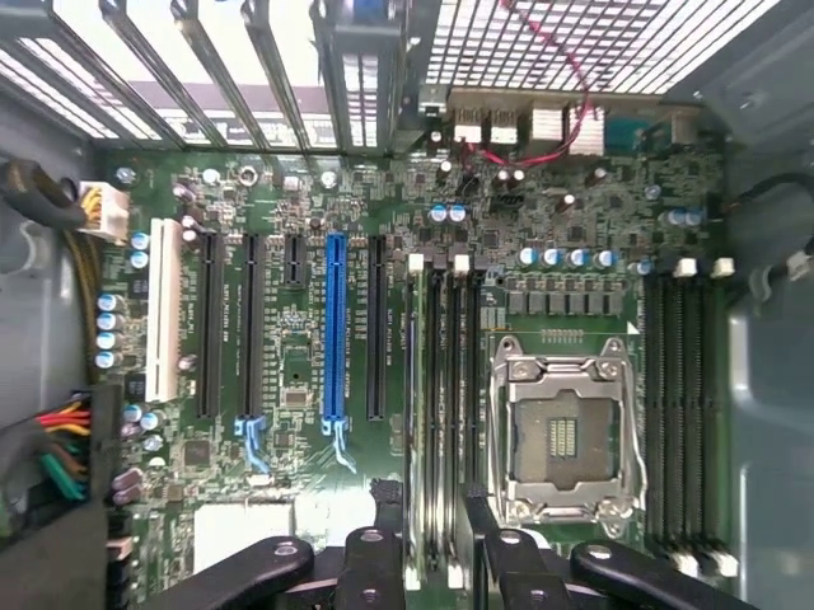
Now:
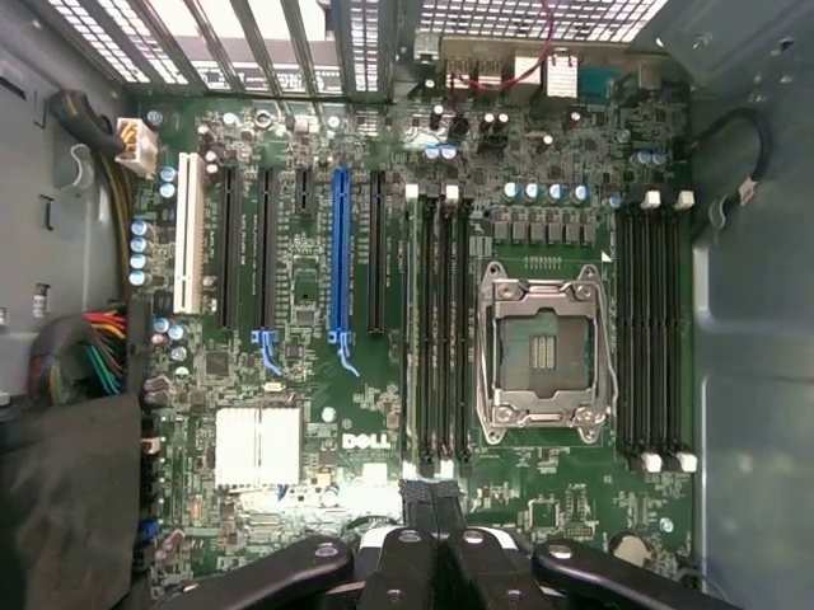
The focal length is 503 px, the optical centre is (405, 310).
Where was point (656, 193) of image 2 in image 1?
[692, 261]
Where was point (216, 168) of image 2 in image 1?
[195, 234]
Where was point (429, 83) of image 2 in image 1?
[435, 136]
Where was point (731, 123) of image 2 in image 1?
[779, 186]
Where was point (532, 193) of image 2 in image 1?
[551, 260]
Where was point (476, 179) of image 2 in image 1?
[487, 242]
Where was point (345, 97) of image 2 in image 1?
[340, 150]
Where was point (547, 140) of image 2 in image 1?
[568, 199]
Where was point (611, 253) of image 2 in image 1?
[638, 324]
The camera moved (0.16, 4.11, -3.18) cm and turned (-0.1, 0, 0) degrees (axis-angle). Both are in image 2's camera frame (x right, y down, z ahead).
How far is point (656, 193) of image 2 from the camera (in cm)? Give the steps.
Match in image 1: (692, 261)
Lens distortion: small
Corrected for the turn = (692, 261) rotated by (0.1, 0, 0) degrees = (692, 260)
Disparity in y = 260 - 193 = 67 px
Pixels from centre = 260 - 310 = -50 px
Depth = (focal length * move down - pixels from centre * move ahead) / disparity = (503 * 4.11 - (-50) * (-3.18)) / 67 = (2067.33 - 159) / 67 = 1908.33 / 67 = 28.5 cm
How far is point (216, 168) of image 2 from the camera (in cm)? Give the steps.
Match in image 1: (195, 234)
Lens distortion: small
Corrected for the turn = (195, 234) rotated by (0.1, 0, 0) degrees = (195, 233)
Disparity in y = 233 - 168 = 65 px
Pixels from centre = 233 - 310 = -77 px
Depth = (focal length * move down - pixels from centre * move ahead) / disparity = (503 * 4.11 - (-77) * (-3.18)) / 65 = (2067.33 - 244.86) / 65 = 1822.47 / 65 = 28.0 cm
